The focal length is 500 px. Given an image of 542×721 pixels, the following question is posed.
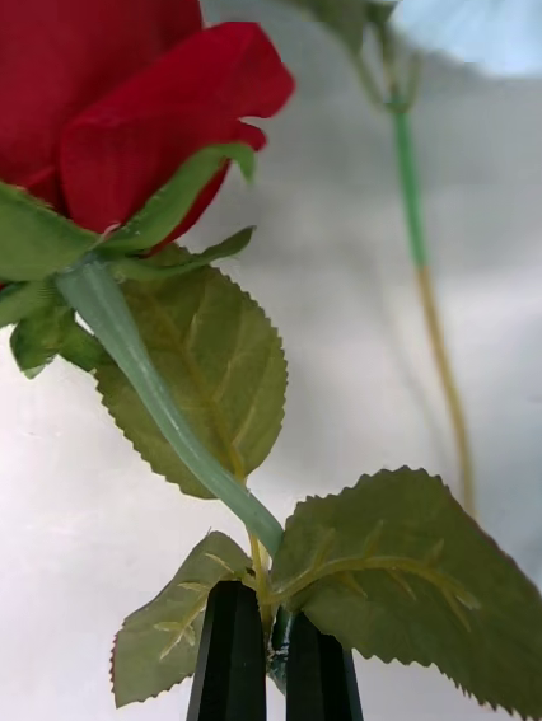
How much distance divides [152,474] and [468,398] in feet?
0.357

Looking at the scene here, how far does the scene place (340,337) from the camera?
0.161m

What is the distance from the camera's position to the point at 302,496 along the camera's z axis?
0.560 ft

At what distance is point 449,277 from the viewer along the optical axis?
6.18 inches

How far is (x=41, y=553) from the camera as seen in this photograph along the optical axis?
17.6cm

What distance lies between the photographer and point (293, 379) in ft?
0.537

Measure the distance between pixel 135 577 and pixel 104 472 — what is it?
40 mm

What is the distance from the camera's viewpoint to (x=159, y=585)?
17.8 centimetres

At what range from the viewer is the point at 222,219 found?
15.6 cm

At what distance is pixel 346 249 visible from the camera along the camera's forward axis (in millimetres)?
156

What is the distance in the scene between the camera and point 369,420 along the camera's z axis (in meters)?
0.165

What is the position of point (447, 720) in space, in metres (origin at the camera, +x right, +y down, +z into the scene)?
(0.065, 0.133, 0.184)

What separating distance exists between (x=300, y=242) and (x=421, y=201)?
0.040 metres

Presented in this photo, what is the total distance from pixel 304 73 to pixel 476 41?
2.04 inches

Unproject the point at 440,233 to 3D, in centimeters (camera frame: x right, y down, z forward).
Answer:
(5.3, -4.0, 15.5)

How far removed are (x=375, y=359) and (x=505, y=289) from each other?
0.047 m

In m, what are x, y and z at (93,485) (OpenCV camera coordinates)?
(-0.060, 0.043, 0.172)

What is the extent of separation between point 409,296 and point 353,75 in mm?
70
